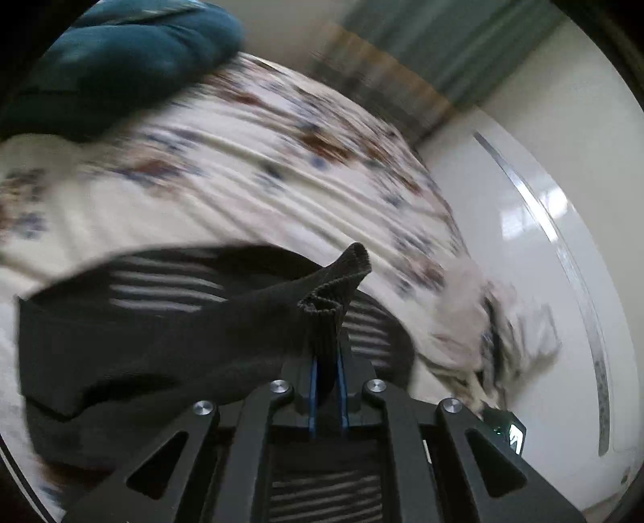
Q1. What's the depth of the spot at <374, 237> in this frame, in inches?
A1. Roughly 18.3 in.

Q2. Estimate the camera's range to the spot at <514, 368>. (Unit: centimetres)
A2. Roughly 47.2 cm.

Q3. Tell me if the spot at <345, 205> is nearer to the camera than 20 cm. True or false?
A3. False.

